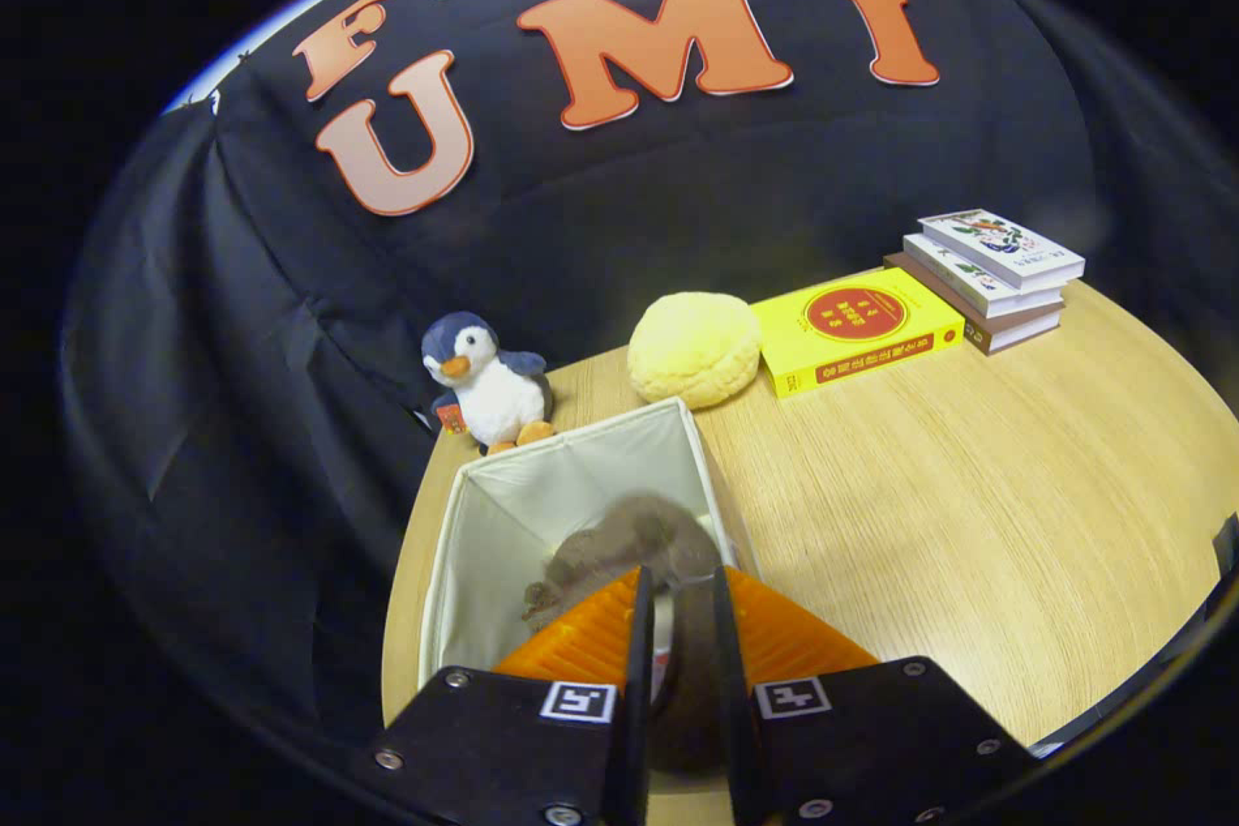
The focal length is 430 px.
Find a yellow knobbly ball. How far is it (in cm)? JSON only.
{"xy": [694, 347], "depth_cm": 44.7}
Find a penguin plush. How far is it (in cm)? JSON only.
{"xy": [496, 384], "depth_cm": 51.7}
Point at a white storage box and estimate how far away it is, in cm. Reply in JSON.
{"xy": [531, 495], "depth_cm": 33.1}
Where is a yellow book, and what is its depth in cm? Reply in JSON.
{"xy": [861, 321], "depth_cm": 49.6}
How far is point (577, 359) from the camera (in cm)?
80.7
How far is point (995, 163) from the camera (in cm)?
52.9
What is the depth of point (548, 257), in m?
0.657
